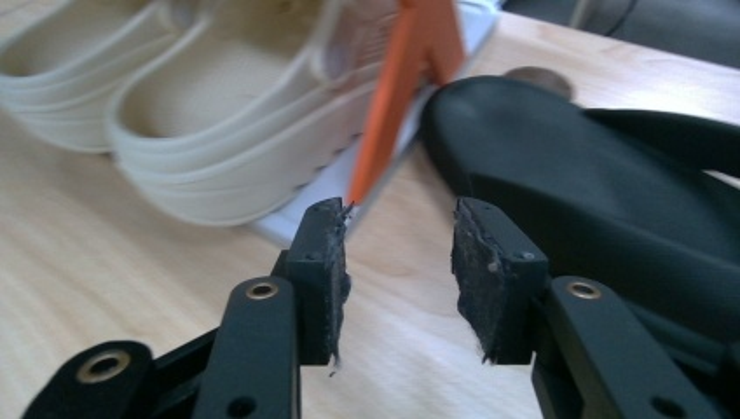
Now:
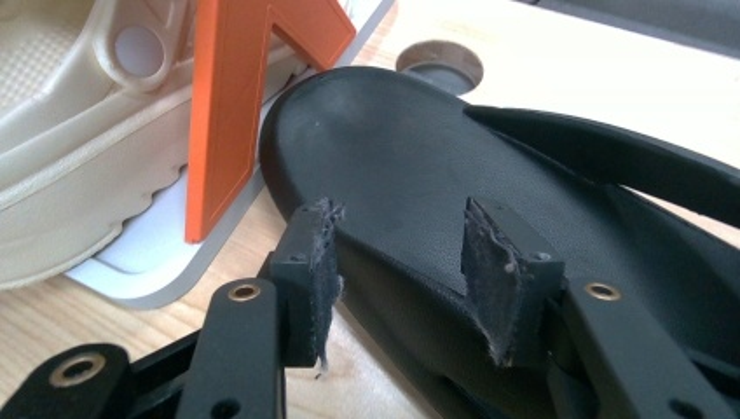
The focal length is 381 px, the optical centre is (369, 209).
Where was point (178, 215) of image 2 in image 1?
[335, 187]
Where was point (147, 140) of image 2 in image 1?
[325, 126]
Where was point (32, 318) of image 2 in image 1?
[226, 255]
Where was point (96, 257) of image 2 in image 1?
[277, 212]
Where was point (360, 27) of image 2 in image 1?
[470, 55]
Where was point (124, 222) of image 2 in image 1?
[298, 188]
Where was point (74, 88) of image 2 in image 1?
[296, 83]
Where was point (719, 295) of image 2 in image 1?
out of view
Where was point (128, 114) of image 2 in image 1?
[319, 105]
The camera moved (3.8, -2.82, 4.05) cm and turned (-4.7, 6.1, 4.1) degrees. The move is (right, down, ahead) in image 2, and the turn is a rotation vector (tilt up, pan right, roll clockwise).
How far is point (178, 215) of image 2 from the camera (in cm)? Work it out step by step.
Same point in image 1: (335, 187)
Lens distortion: small
Without the rotation = (335, 187) rotated by (4.7, -6.1, -4.1) degrees = (290, 159)
Disparity in x = 290 − 178 = 112 px
Pixels from centre = 290 − 369 = -79 px
Depth = (focal length × move right − pixels from centre × move ahead) / disparity = (381 × 3.8 − (-79) × 4.05) / 112 = (1447.8 − (-319.95)) / 112 = 1767.75 / 112 = 15.8 cm
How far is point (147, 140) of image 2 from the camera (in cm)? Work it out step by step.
Same point in image 1: (325, 126)
Lens distortion: small
Without the rotation = (325, 126) rotated by (4.7, -6.1, -4.1) degrees = (275, 96)
Disparity in x = 275 − 147 = 128 px
Pixels from centre = 275 − 369 = -94 px
Depth = (focal length × move right − pixels from centre × move ahead) / disparity = (381 × 3.8 − (-94) × 4.05) / 128 = (1447.8 − (-380.7)) / 128 = 1828.5 / 128 = 14.3 cm
